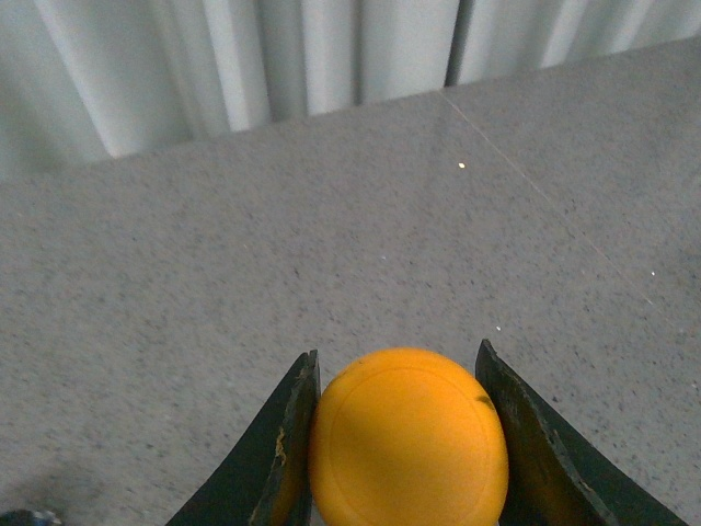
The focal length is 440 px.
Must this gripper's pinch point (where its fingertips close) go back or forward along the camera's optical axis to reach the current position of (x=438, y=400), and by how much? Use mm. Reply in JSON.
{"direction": "back", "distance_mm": 22}

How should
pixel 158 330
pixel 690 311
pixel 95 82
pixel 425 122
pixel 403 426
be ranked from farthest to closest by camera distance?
pixel 425 122, pixel 95 82, pixel 690 311, pixel 158 330, pixel 403 426

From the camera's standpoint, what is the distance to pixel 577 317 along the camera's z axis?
29.1 cm

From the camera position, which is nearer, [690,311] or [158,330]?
[158,330]

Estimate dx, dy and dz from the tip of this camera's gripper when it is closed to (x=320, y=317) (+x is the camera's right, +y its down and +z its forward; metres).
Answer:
(-0.028, 0.010, 0.187)

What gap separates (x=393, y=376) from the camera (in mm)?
82

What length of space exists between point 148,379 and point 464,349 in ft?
0.629

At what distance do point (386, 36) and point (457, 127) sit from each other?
115 millimetres

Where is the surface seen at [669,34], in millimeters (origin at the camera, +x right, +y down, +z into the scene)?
(422, -310, 572)

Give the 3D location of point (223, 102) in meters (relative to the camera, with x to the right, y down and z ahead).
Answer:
(-0.123, -0.163, 0.424)

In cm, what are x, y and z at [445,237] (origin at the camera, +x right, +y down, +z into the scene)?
(7.3, -2.5, 33.7)

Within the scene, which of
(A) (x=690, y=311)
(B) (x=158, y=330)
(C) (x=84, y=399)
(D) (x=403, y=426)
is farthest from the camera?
(A) (x=690, y=311)

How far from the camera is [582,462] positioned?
2.60 inches

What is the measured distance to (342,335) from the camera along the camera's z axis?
0.278 m

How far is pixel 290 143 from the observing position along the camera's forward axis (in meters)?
0.426

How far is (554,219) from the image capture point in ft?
1.159

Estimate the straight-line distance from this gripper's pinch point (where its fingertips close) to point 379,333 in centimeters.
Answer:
17.9

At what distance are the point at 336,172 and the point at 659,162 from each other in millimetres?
306

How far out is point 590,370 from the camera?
0.872 ft

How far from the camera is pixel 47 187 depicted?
1.215 feet

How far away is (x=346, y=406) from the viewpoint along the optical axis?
0.263ft

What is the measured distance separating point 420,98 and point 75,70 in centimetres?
32.7

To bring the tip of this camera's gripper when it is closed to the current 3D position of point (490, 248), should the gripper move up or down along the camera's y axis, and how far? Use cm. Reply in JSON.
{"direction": "up", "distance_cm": 3.7}

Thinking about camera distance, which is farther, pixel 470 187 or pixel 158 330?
pixel 470 187

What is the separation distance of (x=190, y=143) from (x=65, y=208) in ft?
0.411

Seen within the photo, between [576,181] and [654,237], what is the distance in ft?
0.259
